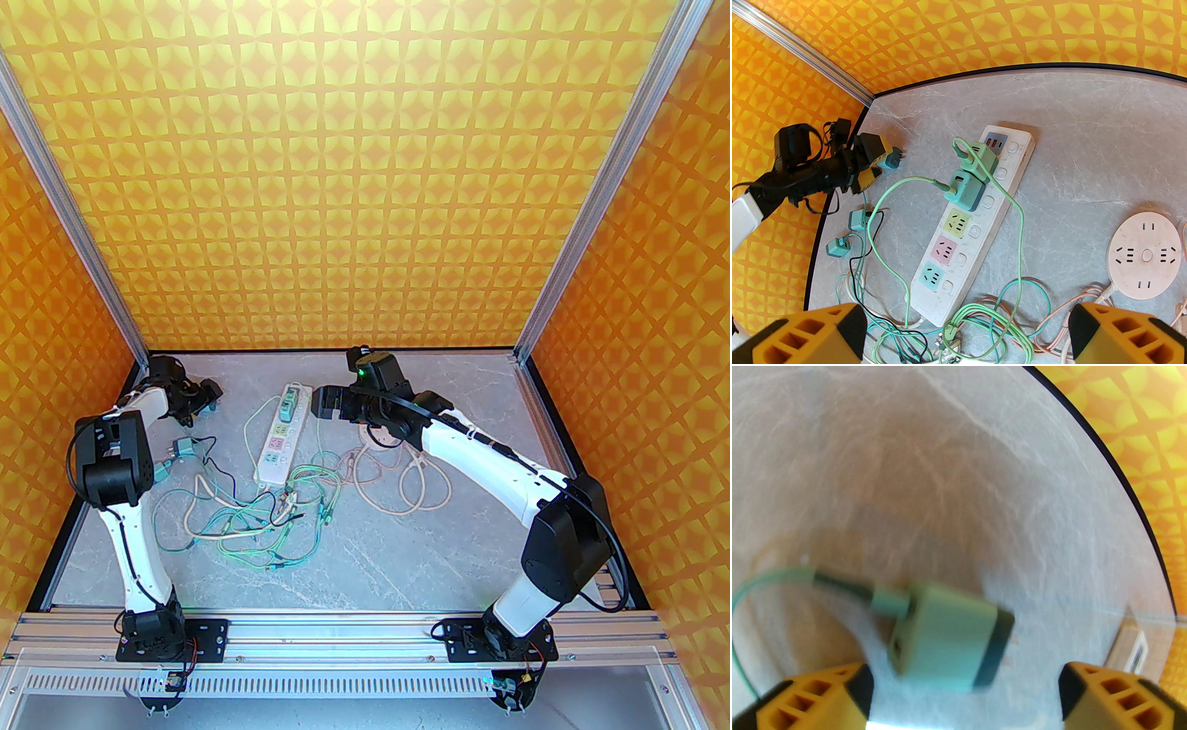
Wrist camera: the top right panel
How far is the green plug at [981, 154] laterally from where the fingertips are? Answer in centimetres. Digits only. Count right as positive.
2.2
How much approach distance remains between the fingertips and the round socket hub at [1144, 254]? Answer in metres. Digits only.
0.085
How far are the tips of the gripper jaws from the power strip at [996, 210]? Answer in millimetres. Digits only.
219
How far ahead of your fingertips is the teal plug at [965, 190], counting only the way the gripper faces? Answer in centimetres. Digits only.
19.8
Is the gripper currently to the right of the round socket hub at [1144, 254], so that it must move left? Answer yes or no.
no
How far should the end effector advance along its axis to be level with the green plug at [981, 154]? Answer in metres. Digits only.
0.221
